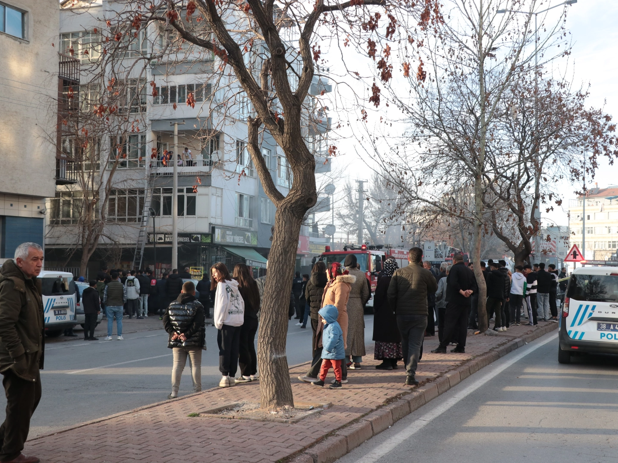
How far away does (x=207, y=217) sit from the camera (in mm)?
37369

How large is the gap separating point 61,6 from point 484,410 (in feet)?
25.1

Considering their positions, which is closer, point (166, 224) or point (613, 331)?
point (613, 331)

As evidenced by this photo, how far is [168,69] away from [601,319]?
8341 mm

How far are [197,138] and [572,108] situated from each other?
45.4 feet

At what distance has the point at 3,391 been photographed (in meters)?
9.14

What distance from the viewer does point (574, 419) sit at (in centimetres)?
710

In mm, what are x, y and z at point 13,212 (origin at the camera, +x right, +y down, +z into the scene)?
(-11845, -766, 24646)

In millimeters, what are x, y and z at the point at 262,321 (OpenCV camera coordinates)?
(-527, 1008, 6912)

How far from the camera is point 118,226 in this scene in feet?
127

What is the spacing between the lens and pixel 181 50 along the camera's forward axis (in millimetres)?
9182

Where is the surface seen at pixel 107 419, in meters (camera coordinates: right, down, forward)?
(-2.13, 1.99, 6.50)

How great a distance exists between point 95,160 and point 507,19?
69.3 feet

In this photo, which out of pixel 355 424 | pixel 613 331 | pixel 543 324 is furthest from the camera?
pixel 543 324

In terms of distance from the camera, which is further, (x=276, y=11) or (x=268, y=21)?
(x=276, y=11)

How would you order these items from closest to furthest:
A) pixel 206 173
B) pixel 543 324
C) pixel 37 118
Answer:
pixel 543 324
pixel 37 118
pixel 206 173

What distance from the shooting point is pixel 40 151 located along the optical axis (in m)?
25.1

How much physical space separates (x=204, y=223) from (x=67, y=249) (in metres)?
9.11

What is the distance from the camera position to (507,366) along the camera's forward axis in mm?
11269

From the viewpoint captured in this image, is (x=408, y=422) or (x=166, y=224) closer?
(x=408, y=422)

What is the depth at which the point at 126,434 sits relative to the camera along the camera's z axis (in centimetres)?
576

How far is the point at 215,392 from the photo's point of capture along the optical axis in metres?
8.11

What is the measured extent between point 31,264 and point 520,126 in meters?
17.6
